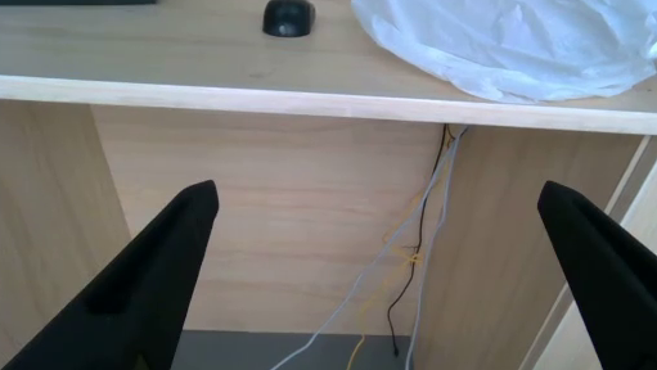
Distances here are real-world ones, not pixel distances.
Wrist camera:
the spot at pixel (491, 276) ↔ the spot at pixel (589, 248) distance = 0.596 metres.
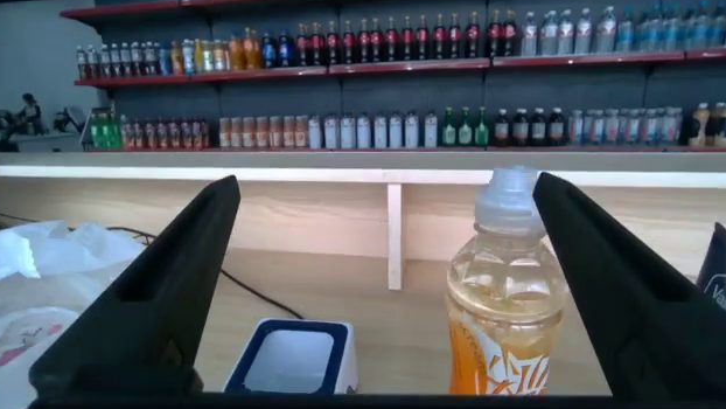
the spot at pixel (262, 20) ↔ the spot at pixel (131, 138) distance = 0.963 metres.
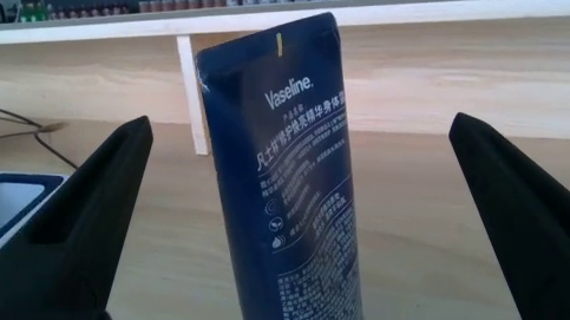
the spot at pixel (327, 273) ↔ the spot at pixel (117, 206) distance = 0.088 metres.
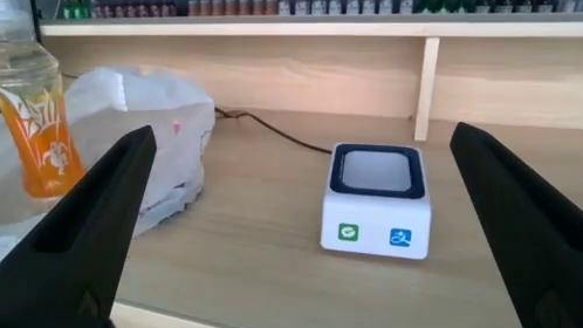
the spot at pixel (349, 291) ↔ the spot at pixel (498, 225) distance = 0.216 metres.
